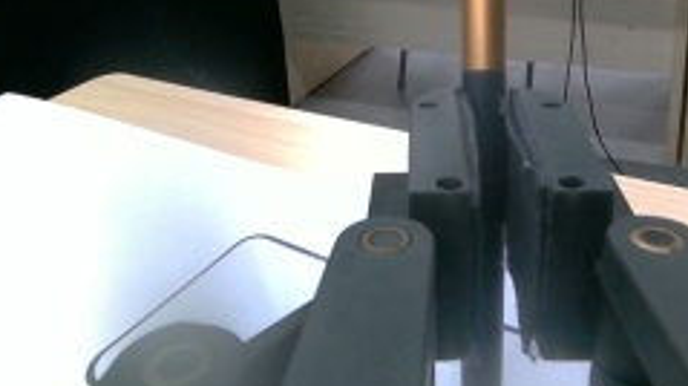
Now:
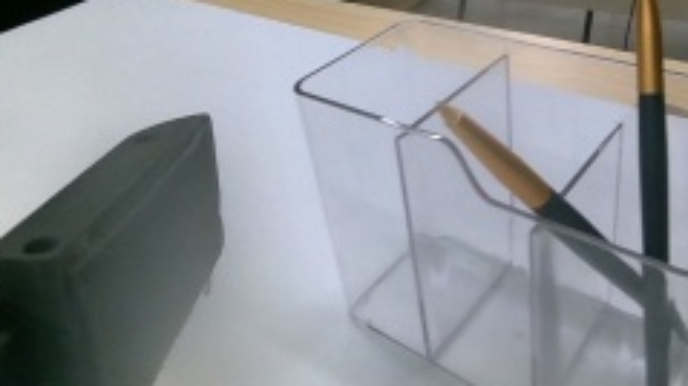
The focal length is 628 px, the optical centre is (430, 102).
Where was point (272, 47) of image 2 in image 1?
[159, 174]
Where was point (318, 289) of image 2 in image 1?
out of view
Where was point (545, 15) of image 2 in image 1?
hidden
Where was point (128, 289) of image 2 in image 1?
on the gripper
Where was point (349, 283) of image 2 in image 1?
out of view
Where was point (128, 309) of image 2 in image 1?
on the gripper
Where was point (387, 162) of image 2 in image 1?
out of view
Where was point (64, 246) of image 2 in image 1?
on the gripper
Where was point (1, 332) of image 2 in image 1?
on the gripper
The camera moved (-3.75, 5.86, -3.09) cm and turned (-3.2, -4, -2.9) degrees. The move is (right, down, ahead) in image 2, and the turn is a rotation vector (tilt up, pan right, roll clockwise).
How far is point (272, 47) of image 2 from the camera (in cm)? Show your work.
Same point in image 1: (159, 174)
Lens distortion: small
Corrected for the turn = (159, 174) rotated by (3.2, 4, 2.9) degrees = (208, 125)
Shift in y = 125 − 47 = 78 px
Pixels from centre = 125 − 102 = 23 px
Depth = (focal length × move down − pixels from centre × move ahead) ÷ shift = (628 × 5.86 − 23 × (-3.09)) ÷ 78 = (3680.08 − (-71.07)) ÷ 78 = 3751.15 ÷ 78 = 48.1 cm
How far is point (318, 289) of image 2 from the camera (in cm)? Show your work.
Same point in image 1: out of view, so can't triangulate
Depth by eye ≈ 25.4 cm
